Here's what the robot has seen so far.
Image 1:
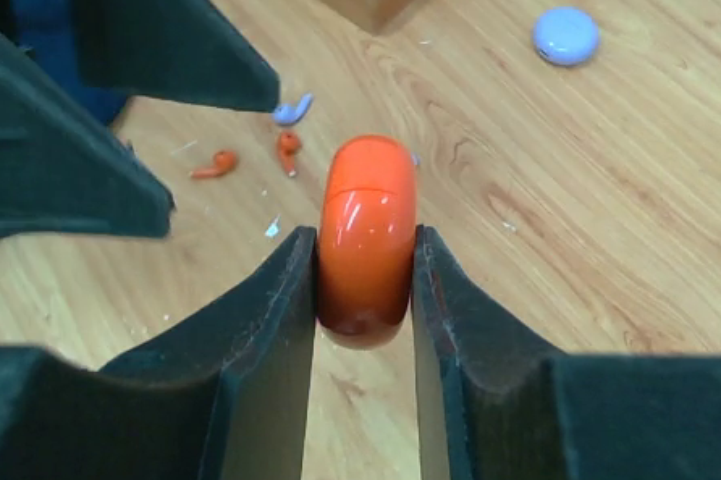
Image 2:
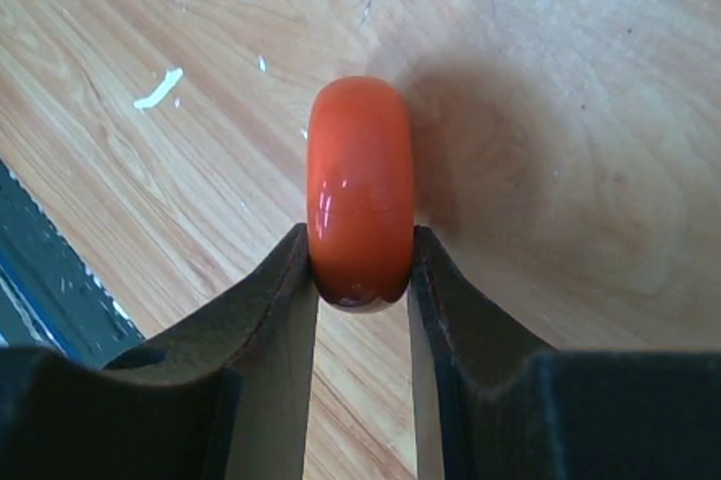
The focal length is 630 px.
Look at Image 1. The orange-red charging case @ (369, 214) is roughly 1.9 centimetres across.
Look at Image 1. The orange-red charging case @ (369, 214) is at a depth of 12.5 centimetres.
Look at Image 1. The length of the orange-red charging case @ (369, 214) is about 4.4 centimetres.
